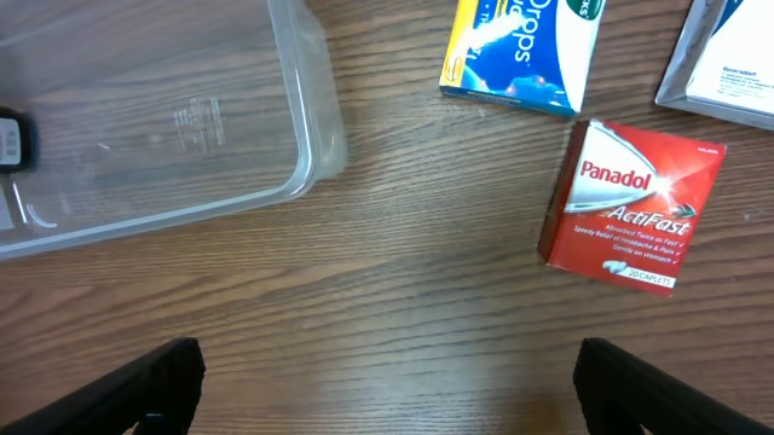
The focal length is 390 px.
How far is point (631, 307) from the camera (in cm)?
24.9
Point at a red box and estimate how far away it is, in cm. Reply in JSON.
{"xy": [637, 175], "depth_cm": 21.4}
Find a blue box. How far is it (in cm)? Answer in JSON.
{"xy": [523, 41], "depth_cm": 21.6}
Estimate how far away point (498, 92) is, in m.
0.223
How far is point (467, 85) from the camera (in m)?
0.226
